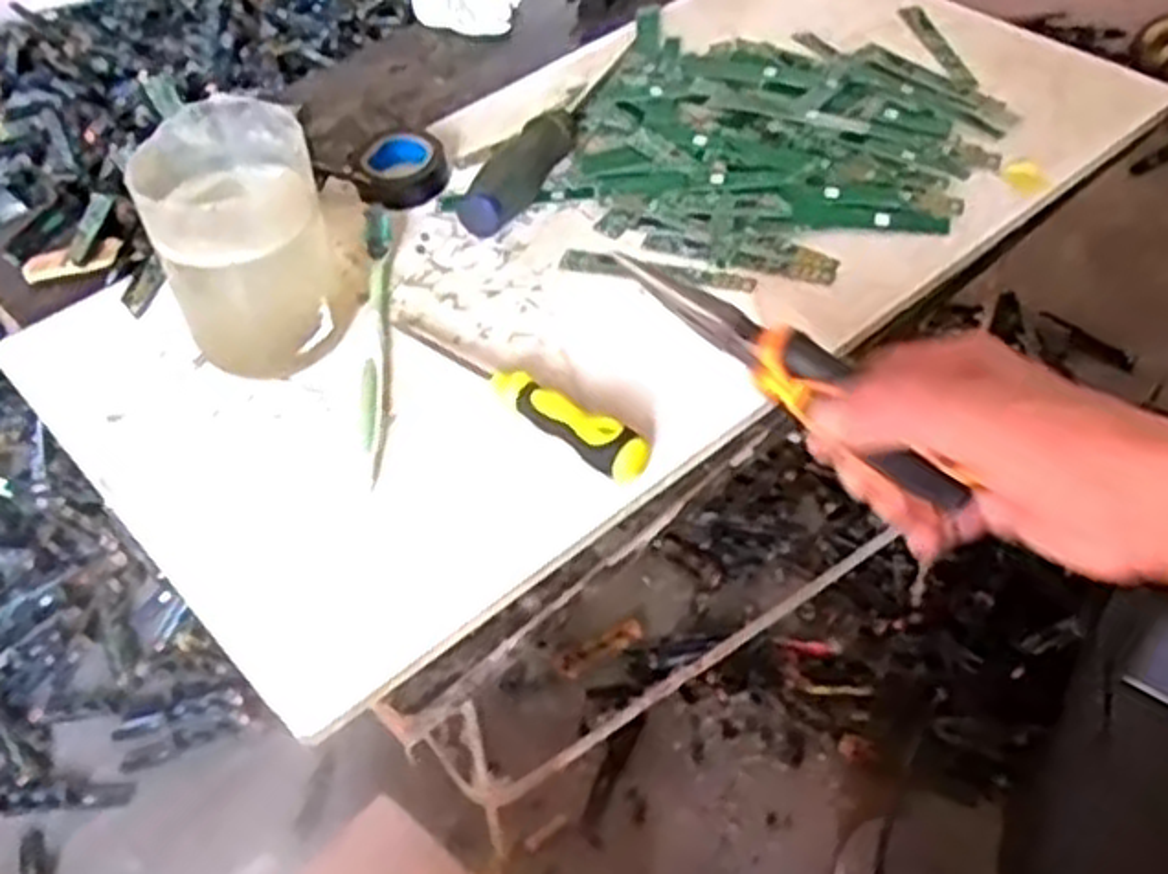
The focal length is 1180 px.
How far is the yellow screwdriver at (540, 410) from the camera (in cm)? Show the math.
Edge pixels: (399, 322), (641, 475)
Physical span parallel to the image plane: about 13.2 cm
Span in the image = sqrt((641 - 399)^2 + (475 - 322)^2) = 286 px
Depth = focal length * physical span / span in the image = 1180 * 13.2 / 286 = 54.5 cm
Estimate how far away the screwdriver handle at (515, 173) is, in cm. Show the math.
Edge pixels: (562, 109), (470, 234)
Physical span parallel to the image plane: about 8.5 cm
Span in the image = sqrt((562 - 470)^2 + (234 - 109)^2) = 155 px
Depth = focal length * physical span / span in the image = 1180 * 8.5 / 155 = 64.7 cm
